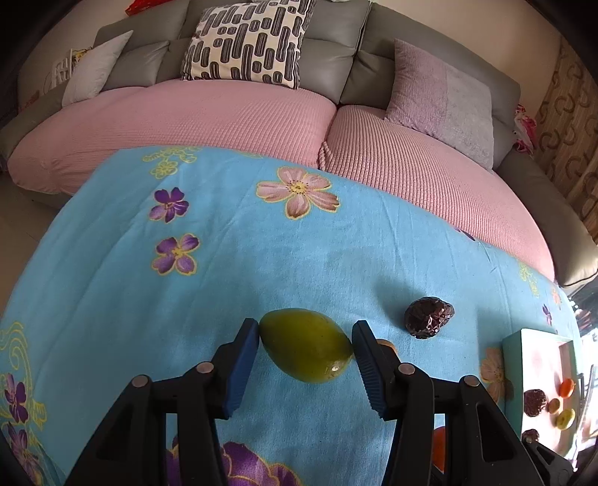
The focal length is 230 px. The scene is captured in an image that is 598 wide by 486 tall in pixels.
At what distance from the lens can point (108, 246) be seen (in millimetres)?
150

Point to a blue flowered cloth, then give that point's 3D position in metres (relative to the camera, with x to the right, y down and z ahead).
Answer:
[261, 254], at (-0.034, -0.007, 0.185)

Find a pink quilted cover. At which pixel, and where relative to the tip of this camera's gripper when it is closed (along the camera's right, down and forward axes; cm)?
(224, 119), offset (-14.1, -29.1, 20.2)

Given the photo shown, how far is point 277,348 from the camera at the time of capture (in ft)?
0.356

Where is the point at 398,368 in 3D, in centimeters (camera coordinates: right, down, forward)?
(3.6, 3.9, 7.4)

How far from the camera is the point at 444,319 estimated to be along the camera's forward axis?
15.6 centimetres

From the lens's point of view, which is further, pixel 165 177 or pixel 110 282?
pixel 165 177

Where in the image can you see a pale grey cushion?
(93, 67)

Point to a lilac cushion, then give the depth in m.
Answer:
(441, 97), 0.438 m

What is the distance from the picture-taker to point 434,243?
0.791ft

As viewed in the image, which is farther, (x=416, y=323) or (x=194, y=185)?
(x=194, y=185)

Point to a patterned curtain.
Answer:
(572,123)

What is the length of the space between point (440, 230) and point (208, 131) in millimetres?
382

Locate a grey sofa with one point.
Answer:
(336, 49)

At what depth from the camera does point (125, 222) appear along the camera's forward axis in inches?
6.58

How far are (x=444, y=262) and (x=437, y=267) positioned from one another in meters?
0.018

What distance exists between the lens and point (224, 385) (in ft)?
0.224

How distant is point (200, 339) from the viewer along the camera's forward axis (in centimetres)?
13.8

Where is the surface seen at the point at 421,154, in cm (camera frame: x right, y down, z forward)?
(25.3, -23.3, 40.2)

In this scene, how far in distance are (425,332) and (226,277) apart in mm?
160

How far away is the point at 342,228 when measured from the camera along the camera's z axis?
220mm

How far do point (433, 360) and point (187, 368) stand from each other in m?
0.193

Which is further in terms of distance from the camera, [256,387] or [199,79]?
[199,79]
